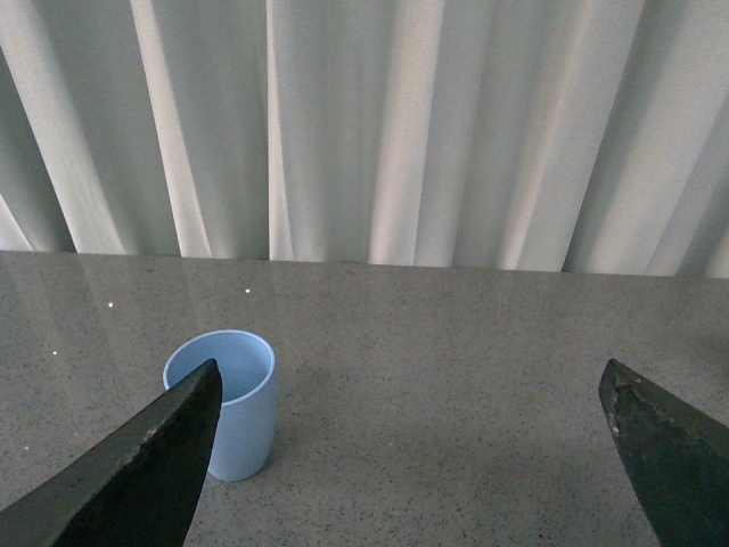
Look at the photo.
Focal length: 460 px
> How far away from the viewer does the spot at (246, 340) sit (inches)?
approx. 14.5 in
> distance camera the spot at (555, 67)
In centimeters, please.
approx. 52.0 cm
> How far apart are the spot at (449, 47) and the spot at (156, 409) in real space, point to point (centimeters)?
approx. 52.5 cm
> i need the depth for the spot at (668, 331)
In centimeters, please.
approx. 55.5 cm
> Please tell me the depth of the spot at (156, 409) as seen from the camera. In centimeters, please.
approx. 7.9 cm
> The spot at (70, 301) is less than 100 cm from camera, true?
yes
